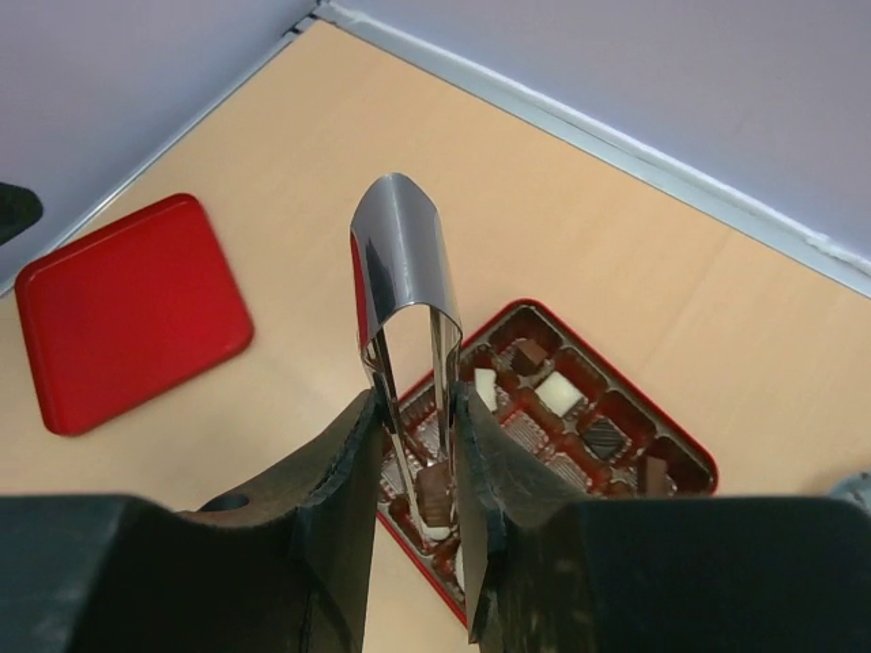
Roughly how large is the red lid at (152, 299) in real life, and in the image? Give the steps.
Real size ≈ 18.8 cm
Edge pixels: (30, 361), (226, 263)
Size in pixels = √((226 - 30)² + (361 - 263)²) = 219 px
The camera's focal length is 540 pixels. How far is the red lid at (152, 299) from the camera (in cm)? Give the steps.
Depth = focal length × real size / size in pixels = 540 × 18.8 / 219 = 46.4 cm
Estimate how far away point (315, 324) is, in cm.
45.9
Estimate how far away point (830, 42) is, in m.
0.350
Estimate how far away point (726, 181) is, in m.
0.484
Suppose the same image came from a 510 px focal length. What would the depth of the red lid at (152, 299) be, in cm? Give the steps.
Depth = focal length × real size / size in pixels = 510 × 18.8 / 219 = 43.8 cm
